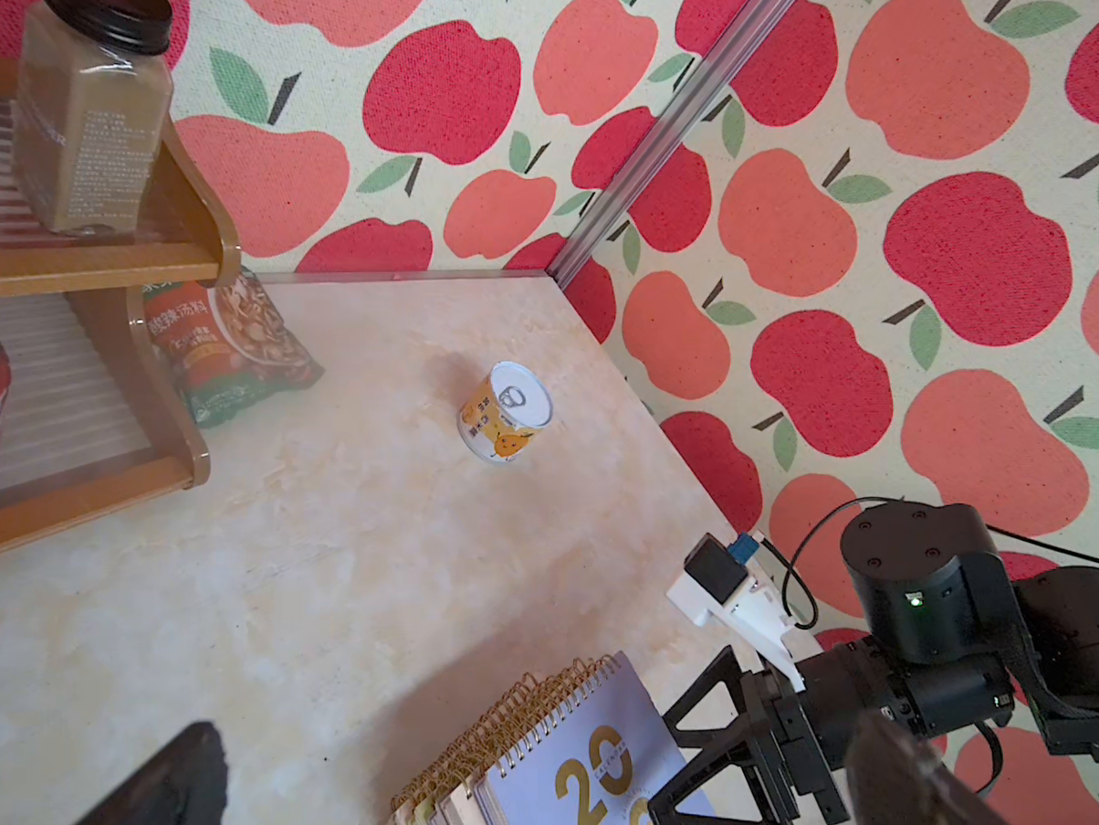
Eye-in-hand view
- the small yellow can camera depth: 564 millimeters.
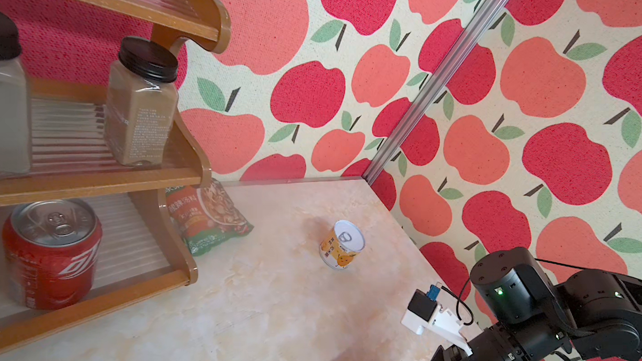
- the small yellow can seen at <343, 244> camera depth: 578 millimeters.
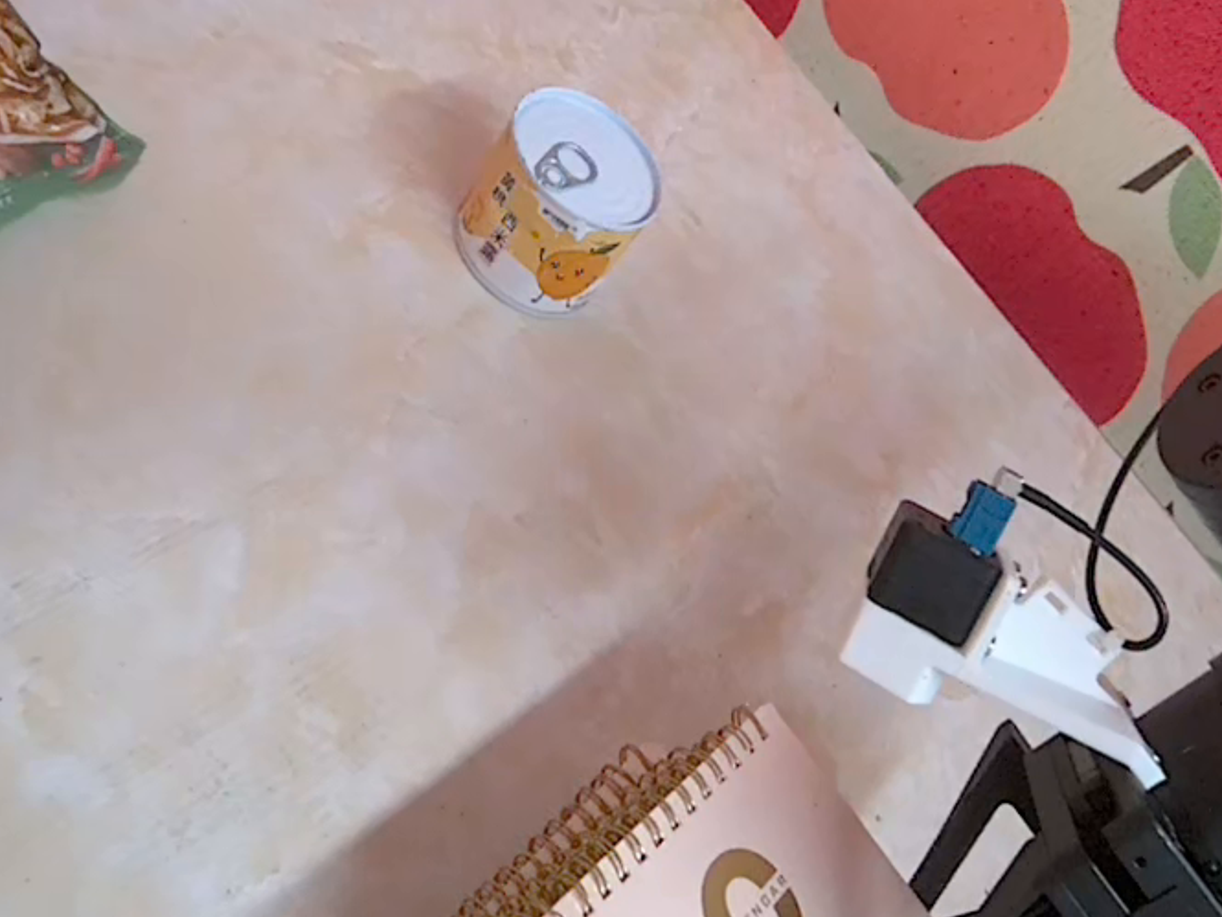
- the small yellow tin camera depth: 514 millimeters.
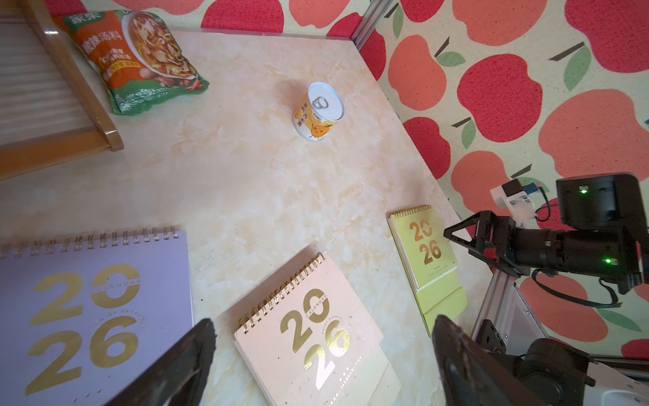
- the yellow-green calendar seen at <427, 254> camera depth: 458 millimeters.
